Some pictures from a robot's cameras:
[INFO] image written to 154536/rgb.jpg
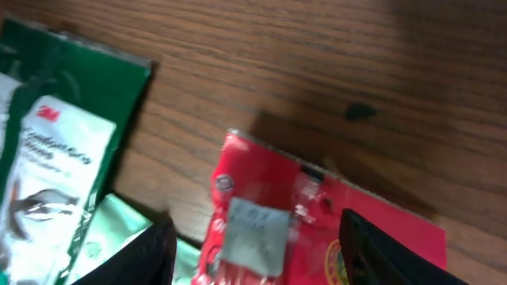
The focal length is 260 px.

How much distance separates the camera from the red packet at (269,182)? 4.7 inches
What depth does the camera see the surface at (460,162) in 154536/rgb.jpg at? 5.1 inches
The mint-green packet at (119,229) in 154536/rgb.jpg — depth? 6.1 inches
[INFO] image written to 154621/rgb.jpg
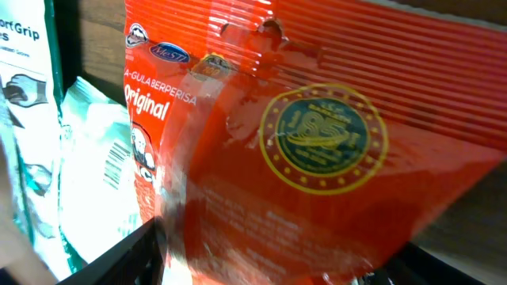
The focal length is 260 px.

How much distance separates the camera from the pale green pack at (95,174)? 5.3 inches
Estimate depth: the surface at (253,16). 3.6 inches
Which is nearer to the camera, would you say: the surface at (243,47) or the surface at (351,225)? the surface at (351,225)
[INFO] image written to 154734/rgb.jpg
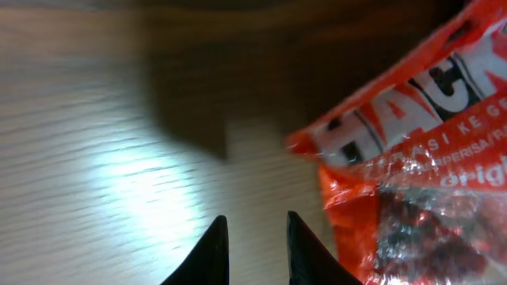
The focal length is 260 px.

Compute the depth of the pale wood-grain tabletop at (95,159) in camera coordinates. 4.0 inches
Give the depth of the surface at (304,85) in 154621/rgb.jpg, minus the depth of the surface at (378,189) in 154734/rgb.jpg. -1.0 inches
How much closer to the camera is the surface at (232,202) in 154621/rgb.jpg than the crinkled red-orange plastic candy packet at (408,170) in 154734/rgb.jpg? 1.2 inches
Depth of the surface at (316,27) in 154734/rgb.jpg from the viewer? 4.1 inches
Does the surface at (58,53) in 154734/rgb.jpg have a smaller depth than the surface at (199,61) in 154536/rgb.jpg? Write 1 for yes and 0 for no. 1
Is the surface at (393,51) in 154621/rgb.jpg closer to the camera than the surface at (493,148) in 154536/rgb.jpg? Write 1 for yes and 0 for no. 1
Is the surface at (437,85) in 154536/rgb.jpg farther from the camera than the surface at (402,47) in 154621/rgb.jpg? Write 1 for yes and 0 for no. 1
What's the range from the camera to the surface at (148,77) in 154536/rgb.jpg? 6.6 inches
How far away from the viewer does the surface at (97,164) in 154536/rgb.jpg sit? 6.1 inches
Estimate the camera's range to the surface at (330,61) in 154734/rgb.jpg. 4.4 inches
